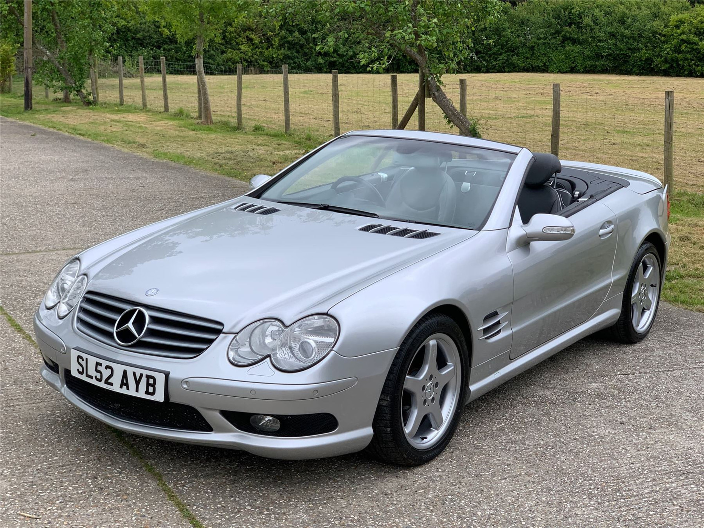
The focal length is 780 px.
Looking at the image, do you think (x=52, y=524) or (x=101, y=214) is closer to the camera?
(x=52, y=524)

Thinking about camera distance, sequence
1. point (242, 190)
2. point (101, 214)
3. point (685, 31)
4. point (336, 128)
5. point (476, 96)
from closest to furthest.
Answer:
point (101, 214), point (242, 190), point (336, 128), point (476, 96), point (685, 31)

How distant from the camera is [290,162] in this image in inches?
523

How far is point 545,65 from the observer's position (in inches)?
2062

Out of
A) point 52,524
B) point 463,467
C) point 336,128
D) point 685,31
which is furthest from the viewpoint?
point 685,31

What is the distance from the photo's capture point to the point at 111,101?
28.7 m

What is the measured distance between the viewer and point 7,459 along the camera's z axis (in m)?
3.43

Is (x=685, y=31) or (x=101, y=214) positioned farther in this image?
(x=685, y=31)

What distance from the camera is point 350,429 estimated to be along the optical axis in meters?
3.14

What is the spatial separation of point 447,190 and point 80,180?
8502 millimetres

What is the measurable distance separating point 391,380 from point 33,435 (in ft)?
5.71

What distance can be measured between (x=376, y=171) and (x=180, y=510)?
8.12 ft

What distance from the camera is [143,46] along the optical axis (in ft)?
175

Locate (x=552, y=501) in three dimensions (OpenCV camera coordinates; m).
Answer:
(0.82, 0.98, 3.22)

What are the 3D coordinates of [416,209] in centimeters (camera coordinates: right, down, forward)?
(35, -30, 428)

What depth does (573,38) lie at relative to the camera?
51281 millimetres

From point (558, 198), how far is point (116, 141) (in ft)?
43.3

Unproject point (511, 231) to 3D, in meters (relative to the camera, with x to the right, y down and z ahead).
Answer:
(0.82, -0.17, 4.00)

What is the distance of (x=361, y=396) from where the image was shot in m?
3.12

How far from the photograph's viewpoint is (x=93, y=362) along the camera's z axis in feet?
10.6

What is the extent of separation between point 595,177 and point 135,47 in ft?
171

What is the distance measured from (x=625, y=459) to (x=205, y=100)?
18.3 meters

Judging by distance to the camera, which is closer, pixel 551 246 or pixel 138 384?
pixel 138 384
